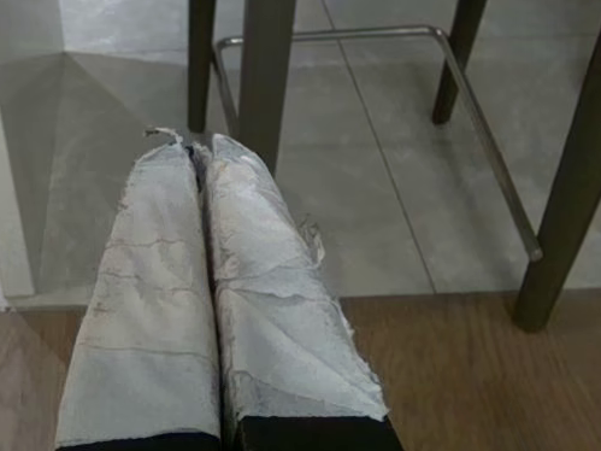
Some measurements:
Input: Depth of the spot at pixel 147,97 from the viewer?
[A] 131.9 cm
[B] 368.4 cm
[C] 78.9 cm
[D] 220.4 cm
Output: A
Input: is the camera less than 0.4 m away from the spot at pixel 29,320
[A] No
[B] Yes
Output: A
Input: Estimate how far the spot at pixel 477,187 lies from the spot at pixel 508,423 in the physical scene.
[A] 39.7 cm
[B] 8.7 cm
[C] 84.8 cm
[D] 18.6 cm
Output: A
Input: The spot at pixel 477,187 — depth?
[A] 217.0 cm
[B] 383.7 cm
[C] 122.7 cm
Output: C
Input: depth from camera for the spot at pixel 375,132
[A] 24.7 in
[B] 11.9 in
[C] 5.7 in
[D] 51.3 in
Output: D
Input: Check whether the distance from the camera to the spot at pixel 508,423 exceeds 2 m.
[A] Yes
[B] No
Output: B
